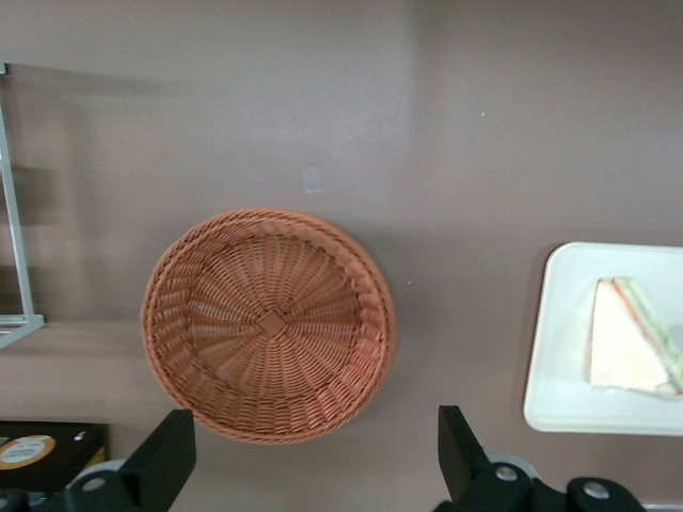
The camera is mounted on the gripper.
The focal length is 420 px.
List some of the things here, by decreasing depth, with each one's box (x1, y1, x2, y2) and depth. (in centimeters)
- white tray: [524, 242, 683, 435]; 56.7 cm
- brown wicker basket: [142, 209, 396, 444]; 52.0 cm
- light blue metal rack: [0, 62, 45, 349]; 51.2 cm
- sandwich: [589, 276, 683, 398]; 49.6 cm
- black box: [0, 421, 108, 501]; 48.5 cm

